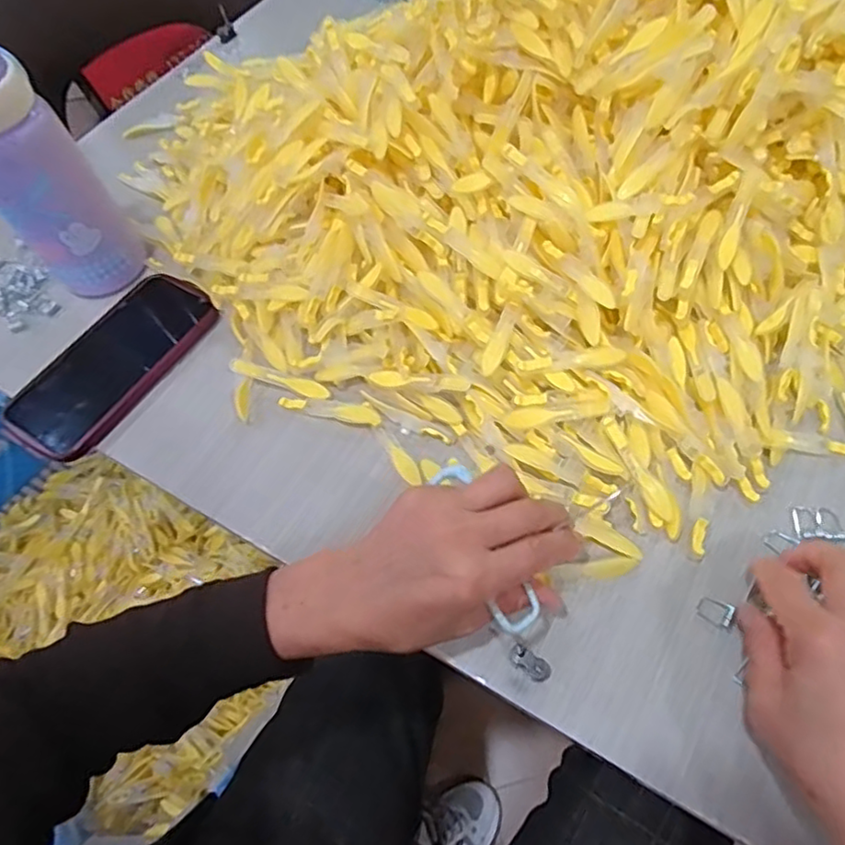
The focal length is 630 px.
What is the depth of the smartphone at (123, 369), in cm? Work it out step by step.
Opposite edges: (25, 446), (197, 289)
Real size across the view ≈ 18.5 cm
Size in the image = √((197 − 25)² + (446 − 289)²) = 233 px
Depth = focal length × real size / size in the image = 630 × 18.5 / 233 = 50.0 cm
